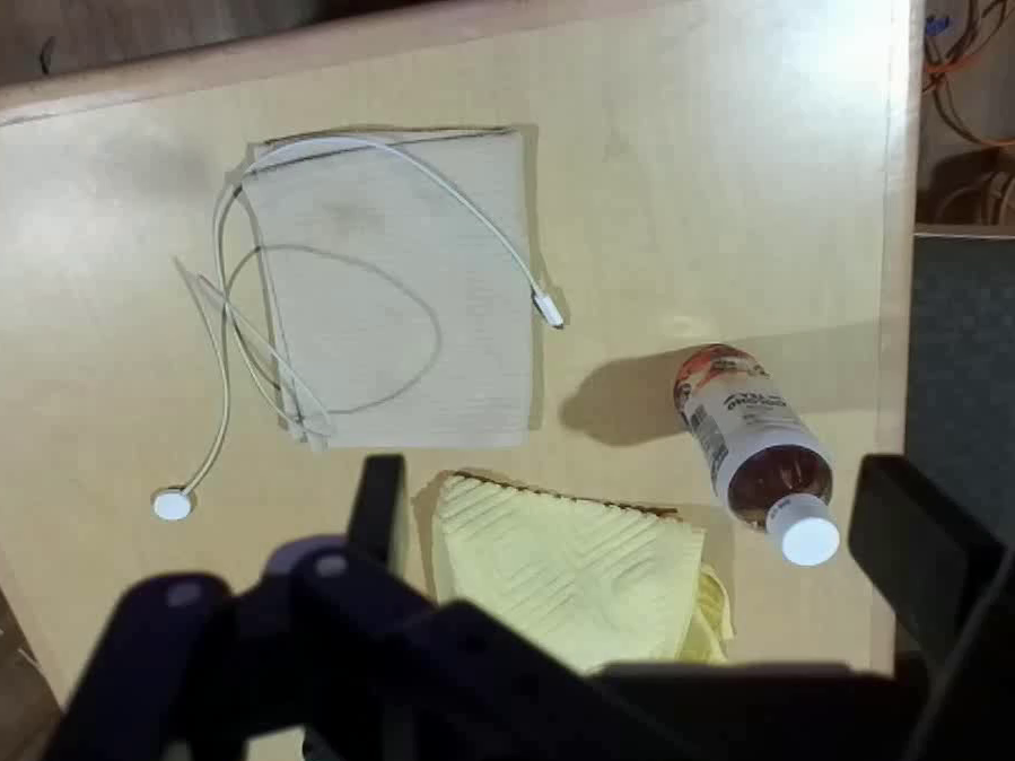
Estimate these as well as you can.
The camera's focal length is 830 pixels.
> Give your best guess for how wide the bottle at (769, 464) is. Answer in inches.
2.5 inches
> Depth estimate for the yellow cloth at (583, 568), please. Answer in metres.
0.638 metres
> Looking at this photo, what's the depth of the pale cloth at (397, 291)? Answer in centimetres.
57.8 centimetres
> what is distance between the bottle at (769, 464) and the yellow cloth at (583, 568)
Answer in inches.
8.5 inches
